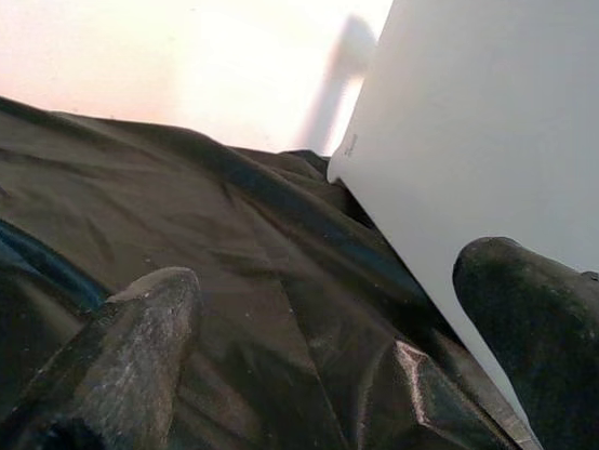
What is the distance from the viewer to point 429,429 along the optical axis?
0.633 ft

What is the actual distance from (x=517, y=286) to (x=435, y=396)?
14.3 cm

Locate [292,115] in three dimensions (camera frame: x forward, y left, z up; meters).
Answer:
(0.637, 0.010, 0.158)

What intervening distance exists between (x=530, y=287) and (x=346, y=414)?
0.14 meters

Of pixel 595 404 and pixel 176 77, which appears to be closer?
pixel 595 404

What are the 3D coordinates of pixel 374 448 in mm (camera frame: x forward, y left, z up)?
(190, -32, -96)

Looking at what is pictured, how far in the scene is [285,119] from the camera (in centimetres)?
63.7

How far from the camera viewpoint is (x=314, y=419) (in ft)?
0.65

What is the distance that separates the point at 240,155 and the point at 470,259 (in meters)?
0.35

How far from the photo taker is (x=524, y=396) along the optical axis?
80mm

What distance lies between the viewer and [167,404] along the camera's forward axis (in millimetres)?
80

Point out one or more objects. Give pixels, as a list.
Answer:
- flat white panel [505,121]

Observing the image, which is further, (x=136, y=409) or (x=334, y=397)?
(x=334, y=397)

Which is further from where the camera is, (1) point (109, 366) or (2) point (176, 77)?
(2) point (176, 77)

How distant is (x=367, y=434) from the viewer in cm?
19.5

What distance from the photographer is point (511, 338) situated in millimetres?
83

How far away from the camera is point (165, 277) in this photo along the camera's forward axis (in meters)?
0.09

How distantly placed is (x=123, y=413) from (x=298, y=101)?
602mm
